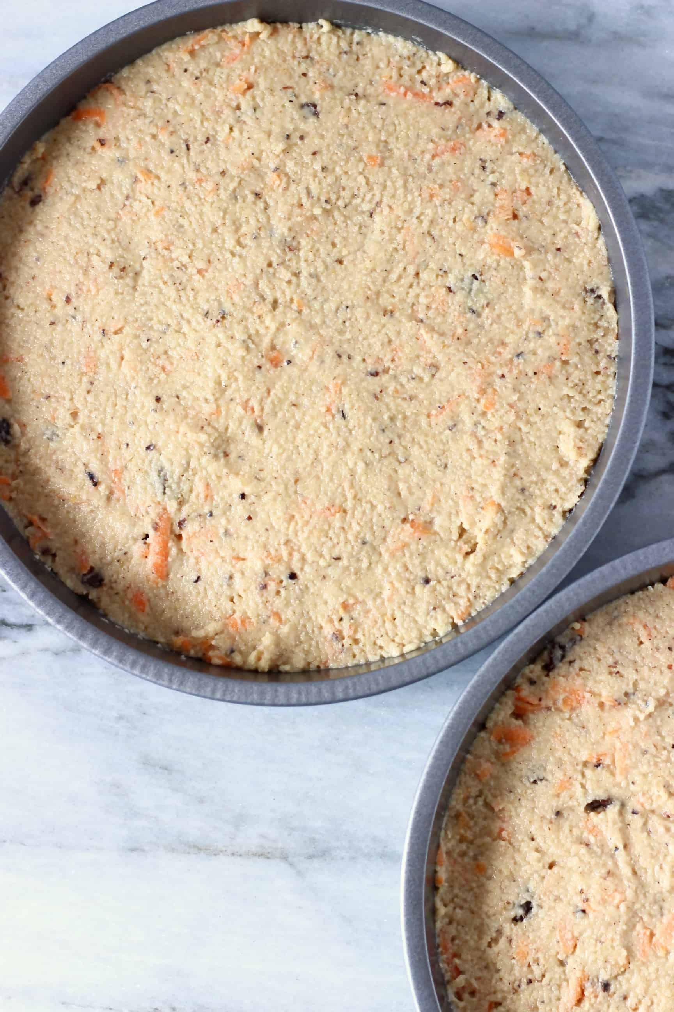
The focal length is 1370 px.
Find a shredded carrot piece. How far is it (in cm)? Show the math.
Pixel: (160, 546)
Opposite edges: (158, 580), (164, 507)
Size in the image = sqrt((164 - 158)^2 + (580 - 507)^2) = 73 px
Actual size: about 2.3 cm
Depth = focal length * actual size / size in the image = 1370 * 2.3 / 73 = 43.2 cm
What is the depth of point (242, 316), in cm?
43.2
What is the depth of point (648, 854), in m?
0.41
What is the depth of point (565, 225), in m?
0.43
